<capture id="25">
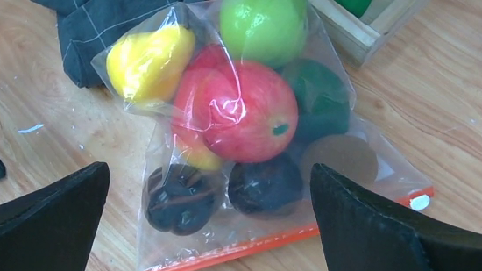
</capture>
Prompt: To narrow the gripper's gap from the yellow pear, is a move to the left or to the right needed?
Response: Left.

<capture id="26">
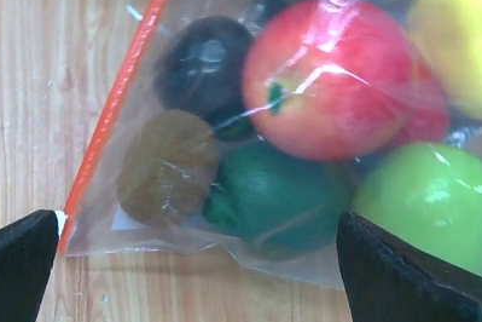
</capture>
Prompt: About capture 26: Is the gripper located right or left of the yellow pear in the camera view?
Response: Left.

